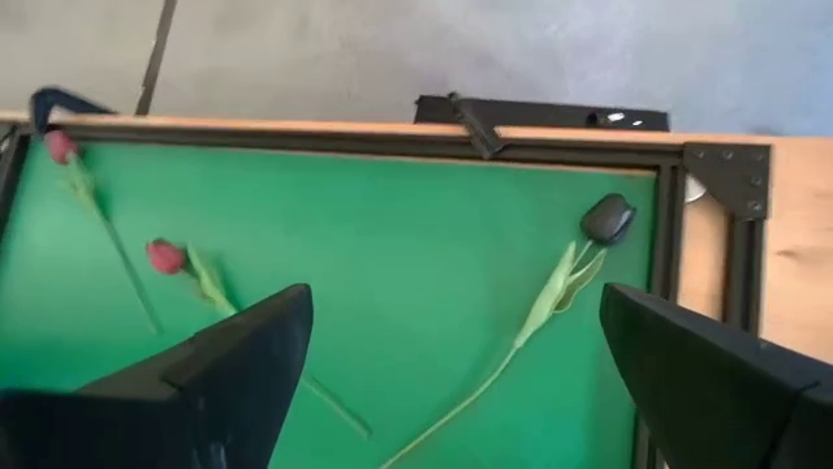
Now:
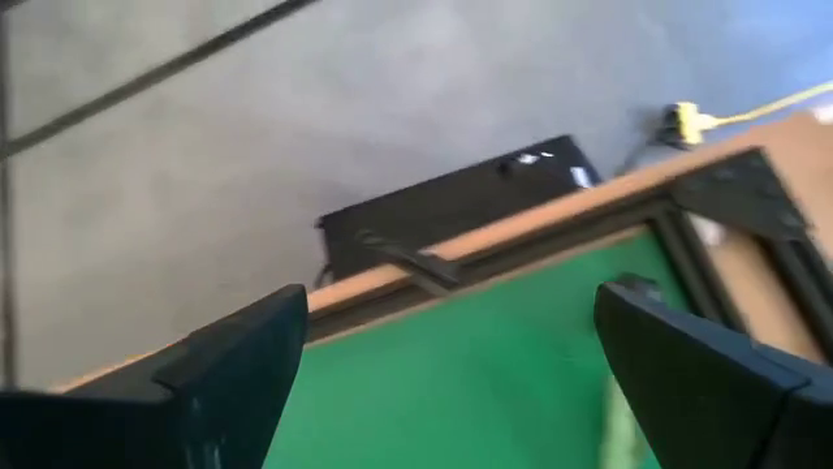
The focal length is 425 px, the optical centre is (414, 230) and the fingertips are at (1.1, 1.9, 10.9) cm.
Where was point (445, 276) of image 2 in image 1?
[493, 147]
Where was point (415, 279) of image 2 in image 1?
[472, 139]
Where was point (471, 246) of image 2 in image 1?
[523, 134]
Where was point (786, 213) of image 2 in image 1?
[758, 201]
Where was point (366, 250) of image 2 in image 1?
[452, 106]
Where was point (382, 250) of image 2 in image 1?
[462, 112]
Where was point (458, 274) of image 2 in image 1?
[503, 148]
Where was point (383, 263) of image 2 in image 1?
[455, 123]
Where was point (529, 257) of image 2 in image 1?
[559, 158]
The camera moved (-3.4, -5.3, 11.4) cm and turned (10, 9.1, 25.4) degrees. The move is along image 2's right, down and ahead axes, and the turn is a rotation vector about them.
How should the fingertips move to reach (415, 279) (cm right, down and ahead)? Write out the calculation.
In image 1: (472, 139)
Lens distortion: small
With the camera's turn undone = (472, 139) rotated by (-10, -9.1, -25.4) degrees = (378, 212)
Disparity in y = 212 − 279 = -67 px
Pixels from centre = 212 − 230 = -18 px
Depth = (focal length × move down − pixels from centre × move ahead) / disparity = (425 × (-5.3) − (-18) × 11.4) / (-67) = (-2252.5 − (-205.2)) / (-67) = -2047.3 / (-67) = 30.6 cm
Right of the camera = (x − centre x) × depth / focal length = (415 − 414) × 30.6 / 425 = 0.1 cm
Down from the camera = (y − centre y) × depth / focal length = (279 − 230) × 30.6 / 425 = 3.5 cm
Offset = (right, down, depth) − fingertips = (0.1, 3.5, 30.6) − (1.1, 1.9, 10.9) = (-1.0, 1.6, 19.7) cm
Between the fingers? no
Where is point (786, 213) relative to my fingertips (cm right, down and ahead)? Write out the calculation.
In image 1: (758, 201)
Lens distortion: small
With the camera's turn undone = (758, 201) rotated by (-10, -9.1, -25.4) degrees = (630, 158)
Disparity in x = 630 − 786 = -156 px
Pixels from centre = 630 − 414 = 216 px
Depth = (focal length × move right − pixels from centre × move ahead) / disparity = (425 × (-3.4) − 216 × 11.4) / (-156) = (-1445 − 2462.4) / (-156) = -3907.4 / (-156) = 25.0 cm
Right of the camera ≈ 22.2 cm
Down from the camera ≈ -1.1 cm
Offset = (right, down, depth) − fingertips = (22.2, -1.1, 25.0) − (1.1, 1.9, 10.9) = (21.1, -3.0, 14.1) cm
Between the fingers? no
